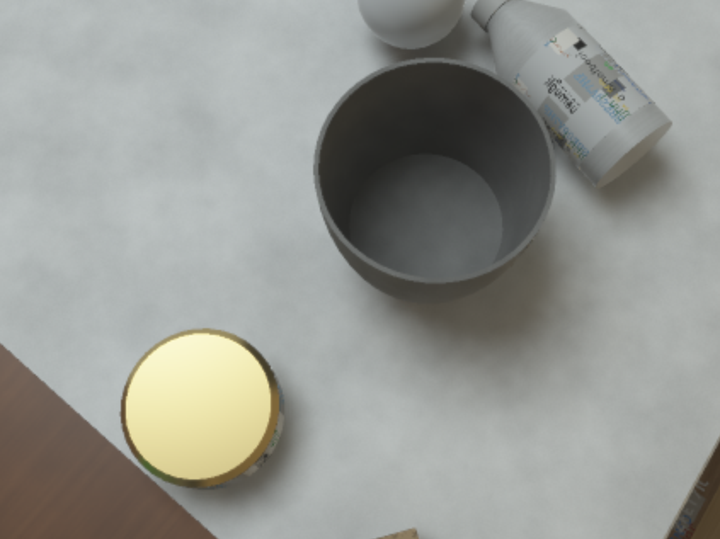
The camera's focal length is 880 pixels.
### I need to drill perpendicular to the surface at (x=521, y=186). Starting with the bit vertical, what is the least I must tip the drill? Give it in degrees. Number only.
80

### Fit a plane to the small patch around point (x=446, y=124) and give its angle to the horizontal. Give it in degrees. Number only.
79

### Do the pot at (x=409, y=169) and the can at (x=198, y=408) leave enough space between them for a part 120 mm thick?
Nope.

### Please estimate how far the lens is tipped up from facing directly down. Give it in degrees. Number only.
16

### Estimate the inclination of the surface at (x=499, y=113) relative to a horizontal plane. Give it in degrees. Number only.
86

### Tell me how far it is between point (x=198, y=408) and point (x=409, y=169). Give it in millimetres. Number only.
189

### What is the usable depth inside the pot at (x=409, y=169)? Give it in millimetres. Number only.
88

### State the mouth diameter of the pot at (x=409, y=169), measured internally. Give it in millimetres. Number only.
115

